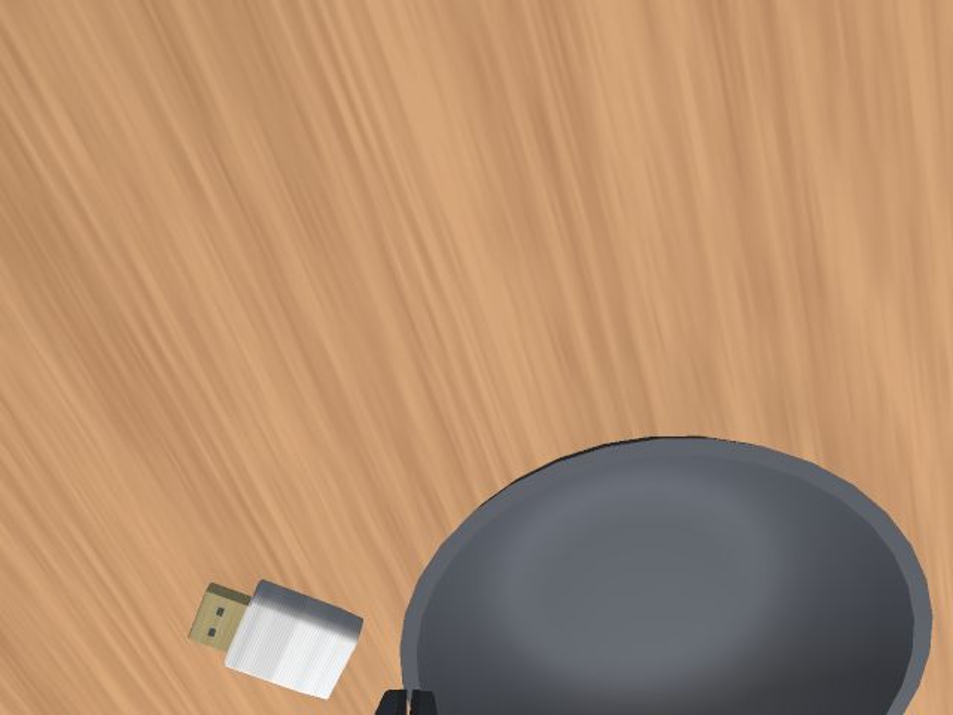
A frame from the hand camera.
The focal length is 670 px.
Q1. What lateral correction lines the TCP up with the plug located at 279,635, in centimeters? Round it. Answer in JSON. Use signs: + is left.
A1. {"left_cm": 3}

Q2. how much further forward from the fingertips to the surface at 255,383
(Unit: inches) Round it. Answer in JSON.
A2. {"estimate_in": 1}

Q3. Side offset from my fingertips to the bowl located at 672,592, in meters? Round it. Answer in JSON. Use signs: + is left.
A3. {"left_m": -0.05}

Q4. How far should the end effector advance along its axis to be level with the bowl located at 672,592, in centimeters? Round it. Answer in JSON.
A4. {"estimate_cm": 2}

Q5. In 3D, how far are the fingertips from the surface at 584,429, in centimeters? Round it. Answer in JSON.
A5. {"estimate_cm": 6}

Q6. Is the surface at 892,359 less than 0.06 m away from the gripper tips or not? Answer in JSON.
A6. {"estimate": false}

